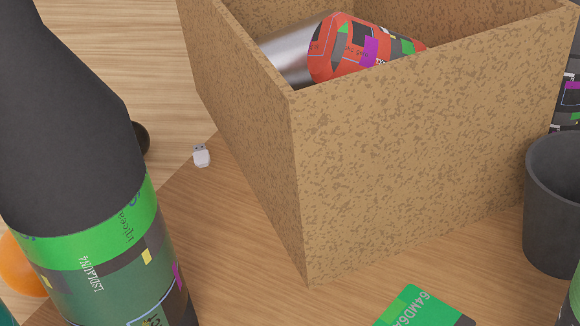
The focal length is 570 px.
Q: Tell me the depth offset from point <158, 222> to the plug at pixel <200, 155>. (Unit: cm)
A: 21.6 cm
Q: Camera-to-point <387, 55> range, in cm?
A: 46.4 cm
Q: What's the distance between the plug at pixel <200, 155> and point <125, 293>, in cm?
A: 23.8 cm
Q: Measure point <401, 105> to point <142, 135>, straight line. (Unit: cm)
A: 27.8 cm
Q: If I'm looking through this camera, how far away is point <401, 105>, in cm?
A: 34.5 cm
